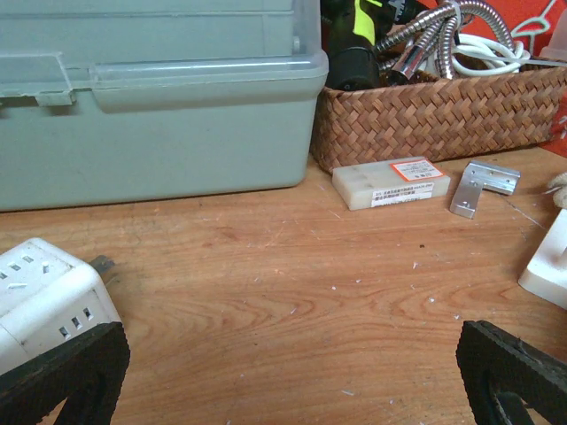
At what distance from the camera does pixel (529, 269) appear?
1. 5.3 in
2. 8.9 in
2. 8.9 in

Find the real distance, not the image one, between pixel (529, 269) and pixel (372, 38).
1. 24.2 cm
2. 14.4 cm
1. 24.2 cm

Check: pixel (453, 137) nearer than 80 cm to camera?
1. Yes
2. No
1. Yes

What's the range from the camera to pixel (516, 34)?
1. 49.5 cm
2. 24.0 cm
1. 49.5 cm

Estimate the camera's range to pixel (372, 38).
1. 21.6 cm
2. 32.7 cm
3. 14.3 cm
2. 32.7 cm

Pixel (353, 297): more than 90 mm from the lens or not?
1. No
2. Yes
2. Yes

